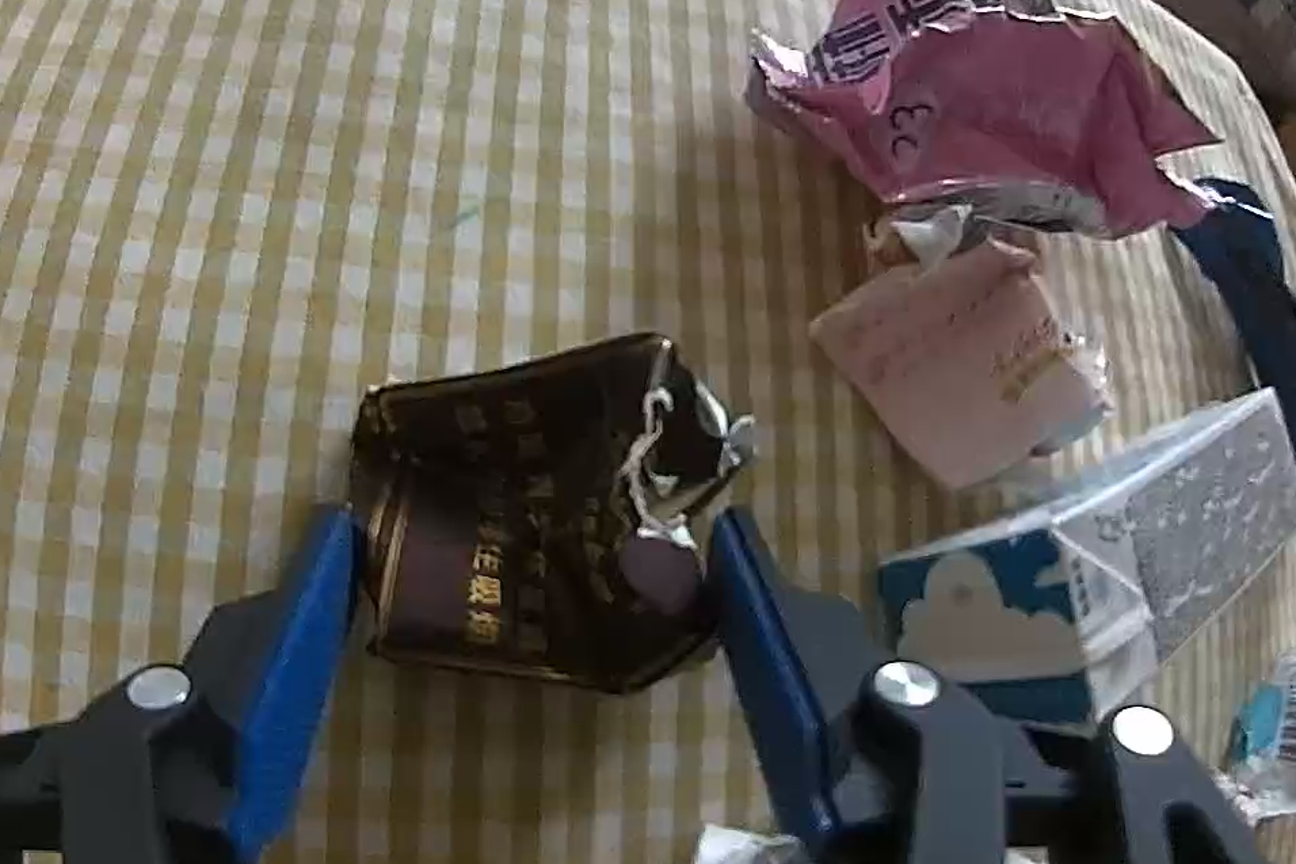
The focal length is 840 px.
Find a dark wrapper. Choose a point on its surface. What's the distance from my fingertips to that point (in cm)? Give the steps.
Where the fingertips would meet: at (536, 536), depth ≈ 13.1 cm
Dark wrapper: at (530, 510), depth ≈ 11.7 cm
Ahead = object depth − fingertip depth = 11.7 − 13.1 = -1.4 cm
Right of the fingertips ≈ -0.1 cm
Down from the fingertips ≈ -0.8 cm
Distance = √(ahead² + right² + down²) = √((-1.4)² + (-0.1)² + (-0.8)²) = 1.6 cm
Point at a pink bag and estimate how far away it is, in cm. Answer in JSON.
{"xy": [978, 76], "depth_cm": 16.5}
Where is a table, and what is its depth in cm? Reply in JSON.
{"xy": [218, 35], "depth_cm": 15.8}
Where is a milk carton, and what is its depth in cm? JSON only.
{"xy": [1100, 564], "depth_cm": 11.4}
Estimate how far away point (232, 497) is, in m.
0.130
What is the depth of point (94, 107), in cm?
14.5
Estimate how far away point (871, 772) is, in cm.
6.6
